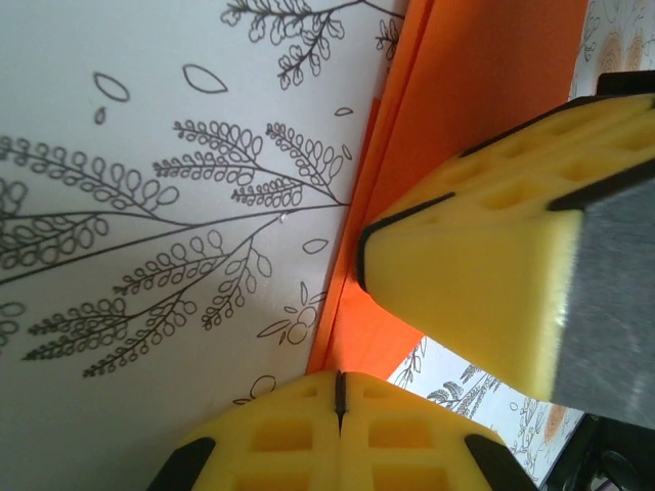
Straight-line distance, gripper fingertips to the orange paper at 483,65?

9.4 cm

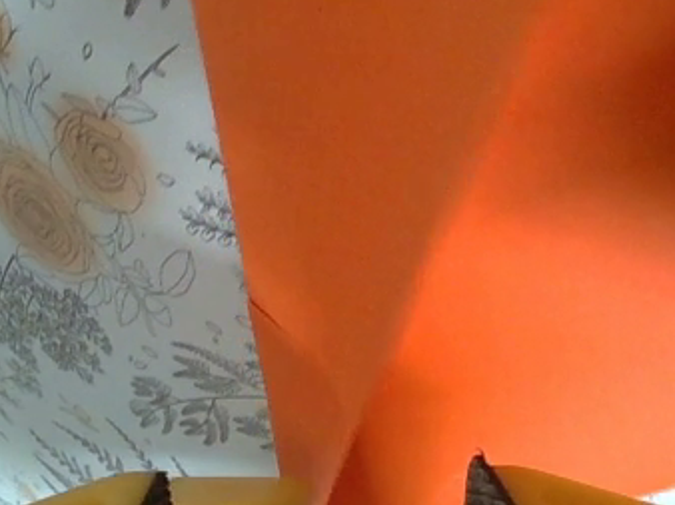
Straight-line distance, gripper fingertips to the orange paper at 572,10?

6.6 cm

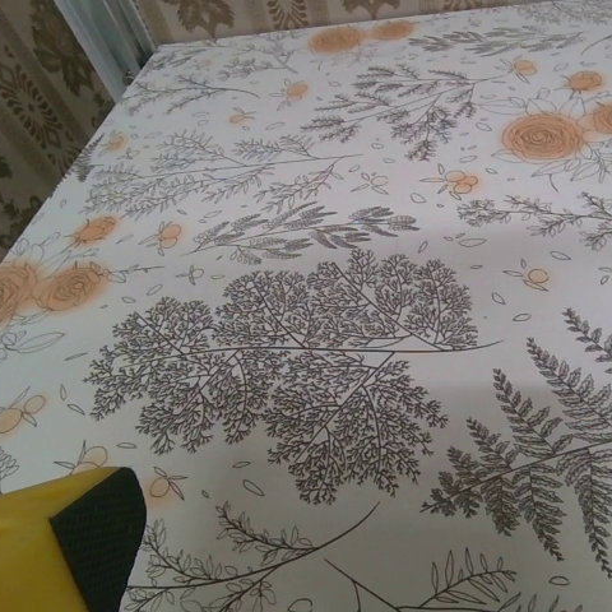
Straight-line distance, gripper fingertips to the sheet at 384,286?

12.1 cm

